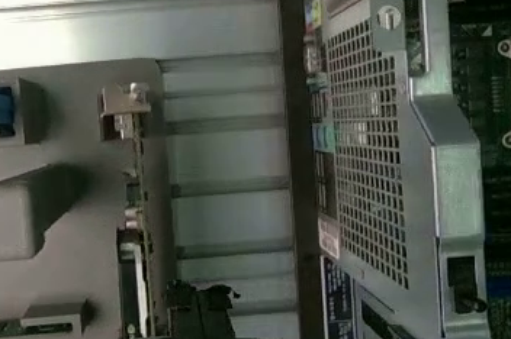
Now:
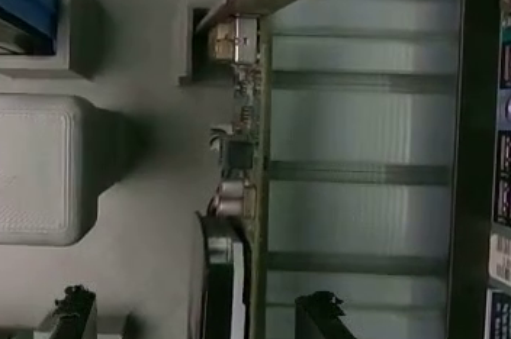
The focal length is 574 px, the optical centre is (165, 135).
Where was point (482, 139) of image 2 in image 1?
[305, 157]
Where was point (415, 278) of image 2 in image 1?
[275, 253]
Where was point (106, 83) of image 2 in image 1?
[51, 144]
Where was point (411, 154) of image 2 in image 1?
[265, 169]
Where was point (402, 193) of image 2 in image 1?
[262, 196]
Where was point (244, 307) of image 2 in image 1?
[145, 285]
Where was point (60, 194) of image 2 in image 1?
[22, 234]
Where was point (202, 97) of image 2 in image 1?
[119, 147]
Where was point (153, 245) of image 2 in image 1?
[97, 251]
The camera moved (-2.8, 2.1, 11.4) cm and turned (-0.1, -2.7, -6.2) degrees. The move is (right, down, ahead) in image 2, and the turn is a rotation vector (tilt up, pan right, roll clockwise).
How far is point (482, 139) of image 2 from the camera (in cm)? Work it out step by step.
In image 1: (305, 157)
Lens distortion: small
With the camera's turn undone = (305, 157) rotated by (0.1, 2.7, 6.2) degrees = (331, 173)
Shift in x = 331 - 482 = -151 px
Pixels from centre = 331 - 165 = 166 px
Depth = (focal length * move right - pixels from centre * move ahead) / shift = (574 * (-2.8) - 166 * 11.4) / (-151) = (-1607.2 - 1892.4) / (-151) = -3499.6 / (-151) = 23.2 cm
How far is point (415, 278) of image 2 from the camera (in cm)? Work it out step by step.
In image 1: (275, 253)
Lens distortion: small
With the camera's turn undone = (275, 253) rotated by (0.1, 2.7, 6.2) degrees = (290, 266)
Shift in x = 290 - 415 = -125 px
Pixels from centre = 290 - 165 = 125 px
Depth = (focal length * move right - pixels from centre * move ahead) / shift = (574 * (-2.8) - 125 * 11.4) / (-125) = (-1607.2 - 1425) / (-125) = -3032.2 / (-125) = 24.3 cm
